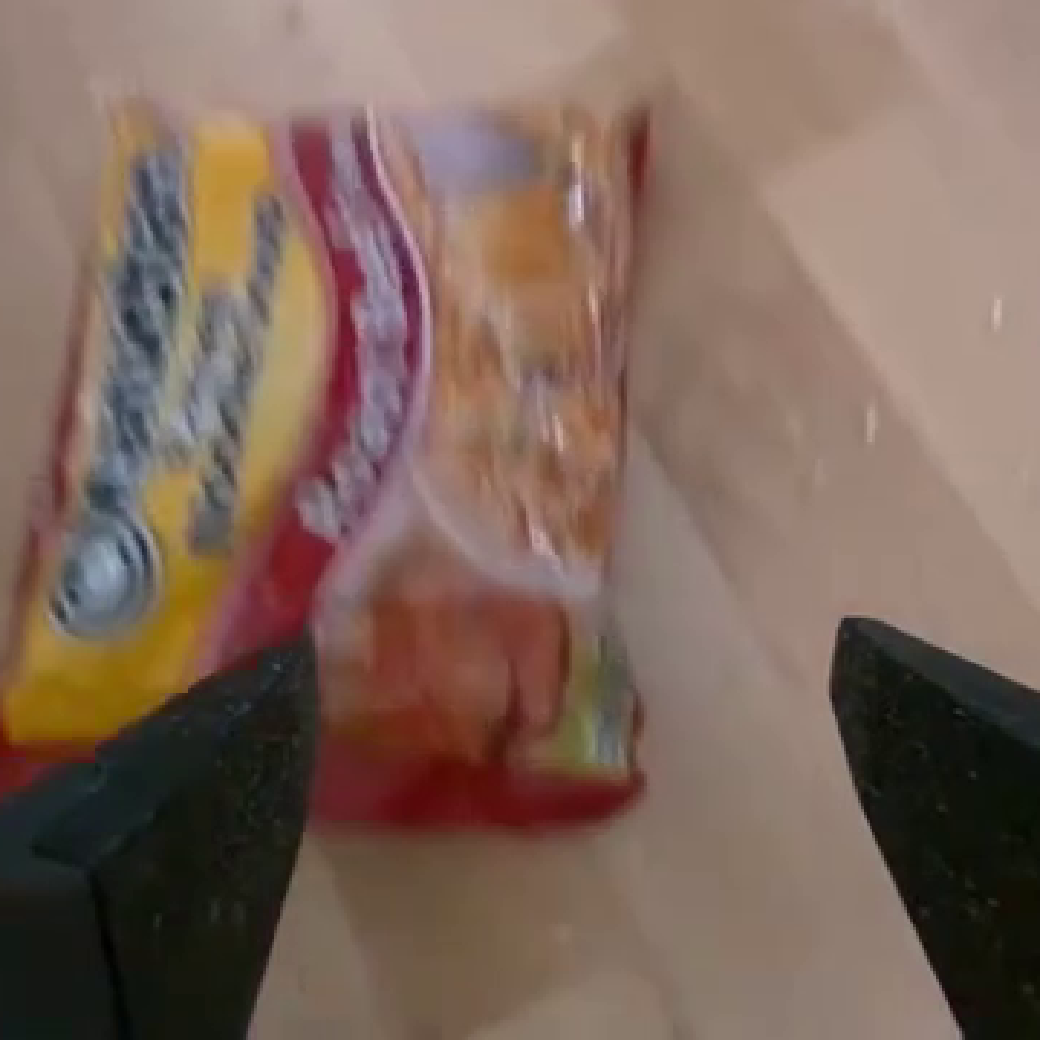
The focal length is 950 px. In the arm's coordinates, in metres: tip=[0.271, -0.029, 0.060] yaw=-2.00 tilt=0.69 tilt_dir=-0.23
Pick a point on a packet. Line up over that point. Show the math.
Packet: at (336, 434)
Where the gripper would land: (591, 709)
Error right in the image ≈ -0.039 m
Error up in the image ≈ 0.044 m
Image right, in the arm's axes = (cos(yaw), sin(yaw)) = (cos(-2.00), sin(-2.00)) = (-0.416, -0.909)
Image up, in the arm's axes = (-sin(yaw), cos(yaw)) = (0.909, -0.416)
Move = error right × image right + error up × image up = -0.039 × (-0.416, -0.909) + 0.044 × (0.909, -0.416) = (0.056, 0.017) m
New position = tip + move = (0.271, -0.029) + (0.056, 0.017) = (0.327, -0.012) m
Distance to move = √(0.056² + 0.017²) = 0.059 m
Lined up to begin with (within 0.02 m)? 0.059 ≥ 0.02, so no
